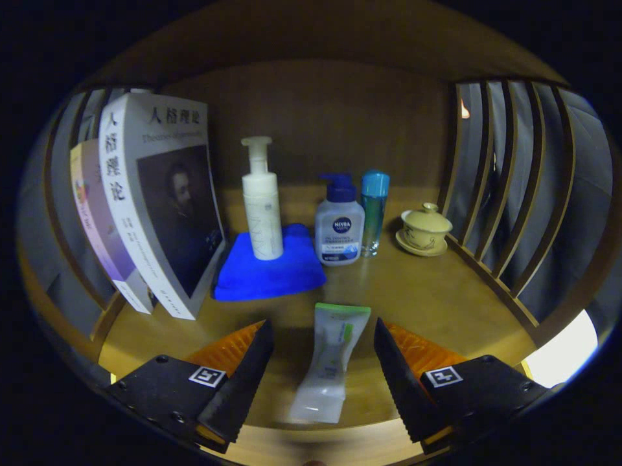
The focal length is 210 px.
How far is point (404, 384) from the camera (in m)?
0.072
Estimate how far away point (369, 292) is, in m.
0.249
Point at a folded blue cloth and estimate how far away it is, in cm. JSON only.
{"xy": [268, 265], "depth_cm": 25.9}
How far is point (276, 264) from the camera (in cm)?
26.0
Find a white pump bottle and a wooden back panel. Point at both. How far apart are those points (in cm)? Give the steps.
White pump bottle: pixel (261, 204), depth ≈ 24.3 cm
Wooden back panel: pixel (324, 116), depth ≈ 27.0 cm
Gap across the image ≈ 18.2 cm
Depth gap = 27.0 - 24.3 = 2.7 cm
Distance = √(gap across the image² + depth gap²) = √(18.2² + 2.7²) = 18.4 cm
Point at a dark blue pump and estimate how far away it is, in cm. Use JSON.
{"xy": [338, 224], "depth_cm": 24.9}
